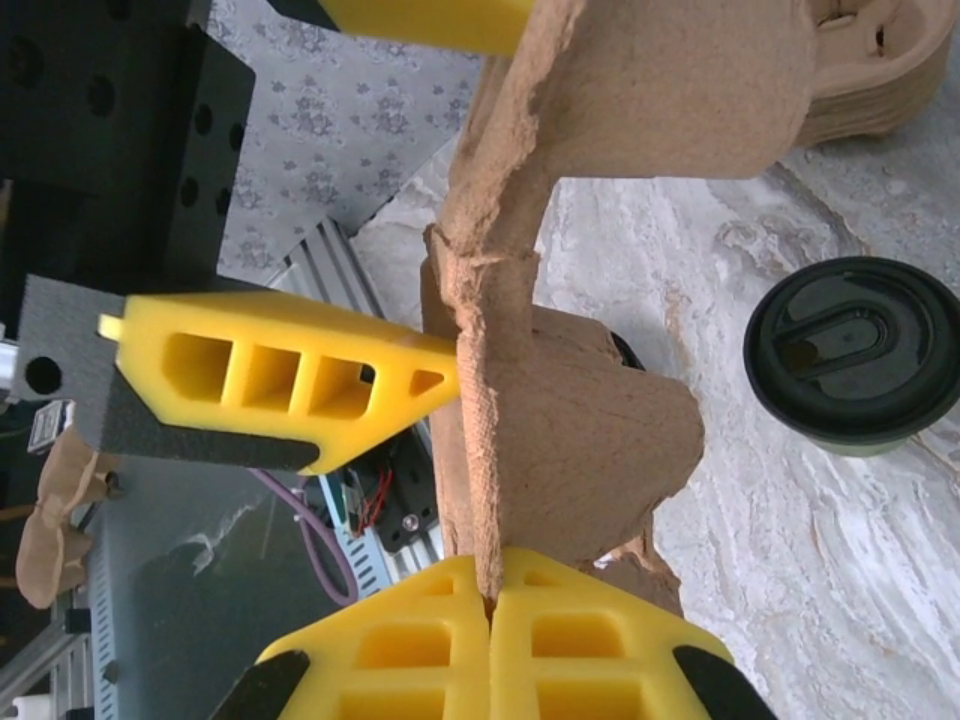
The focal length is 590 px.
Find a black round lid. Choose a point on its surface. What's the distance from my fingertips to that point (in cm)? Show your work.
Where the fingertips would meet: at (488, 582), depth: about 9.3 cm
Black round lid: at (851, 345), depth: about 25.6 cm
Ahead = object depth - fingertip depth = 25.6 - 9.3 = 16.3 cm
Right of the fingertips: about 16.1 cm
Down from the fingertips: about -4.2 cm
Total distance = sqrt(ahead^2 + right^2 + down^2) = sqrt(16.3^2 + 16.1^2 + (-4.2)^2) = 23.3 cm
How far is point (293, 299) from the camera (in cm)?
13.2
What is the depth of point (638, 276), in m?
0.458
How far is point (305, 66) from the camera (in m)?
0.577
